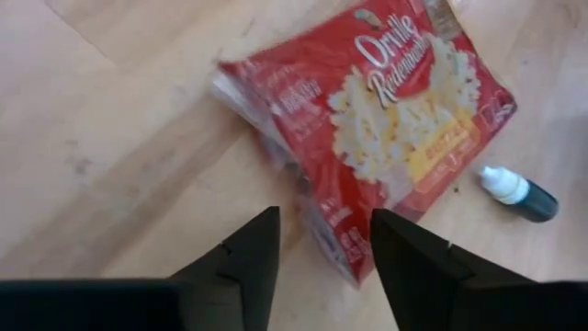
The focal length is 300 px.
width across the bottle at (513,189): 1.7cm
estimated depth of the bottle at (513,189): 15.5cm
